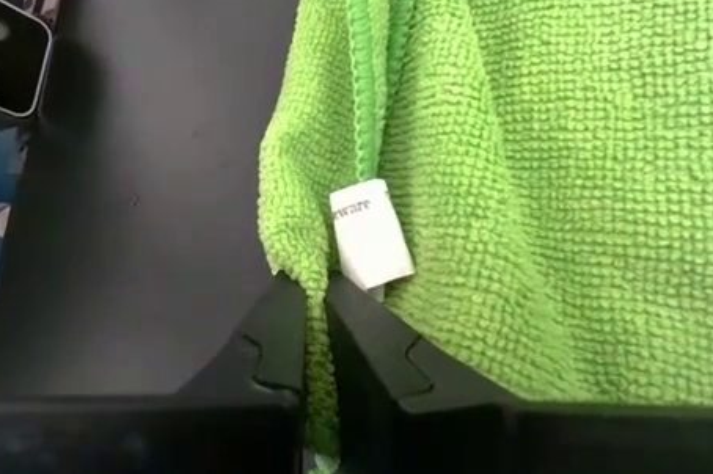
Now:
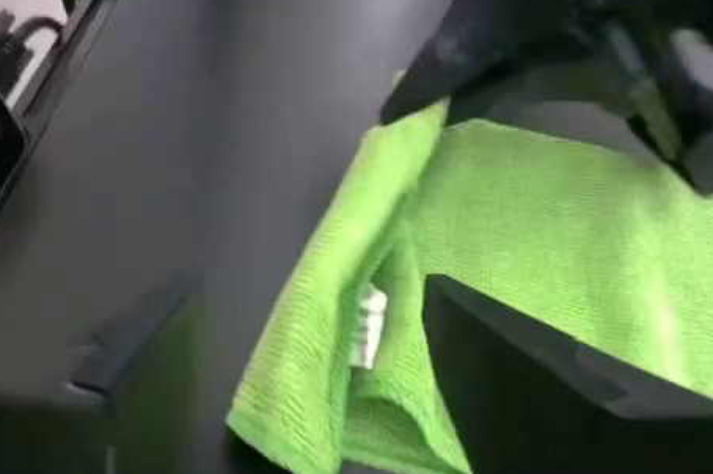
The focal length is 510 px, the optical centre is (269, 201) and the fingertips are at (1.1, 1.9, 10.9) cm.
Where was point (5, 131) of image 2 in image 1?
[14, 27]
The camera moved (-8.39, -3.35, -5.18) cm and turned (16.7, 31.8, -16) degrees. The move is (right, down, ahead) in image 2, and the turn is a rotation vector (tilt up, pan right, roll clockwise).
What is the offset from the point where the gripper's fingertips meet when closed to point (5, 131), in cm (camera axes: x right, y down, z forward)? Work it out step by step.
Same point in image 1: (14, 27)
Lens distortion: small
Corrected for the turn = (14, 27) rotated by (-16.7, -31.8, 16) degrees = (-393, -11)
Shift in x = -393 - 5 = -398 px
Pixels from centre = -393 - 269 = -662 px
Depth = (focal length · move right - pixels from centre · move ahead) / shift = (510 · (-8.39) - (-662) · (-5.18)) / (-398) = (-4278.9 - 3429.16) / (-398) = -7708.06 / (-398) = 19.4 cm
Right of the camera = (x - centre x) · depth / focal length = (5 - 269) · 19.4 / 510 = -10.0 cm
Down from the camera = (y - centre y) · depth / focal length = (131 - 201) · 19.4 / 510 = -2.7 cm
Offset = (right, down, depth) - fingertips = (-10.0, -2.7, 19.4) - (1.1, 1.9, 10.9) = (-11.1, -4.6, 8.5) cm
Between the fingers? no
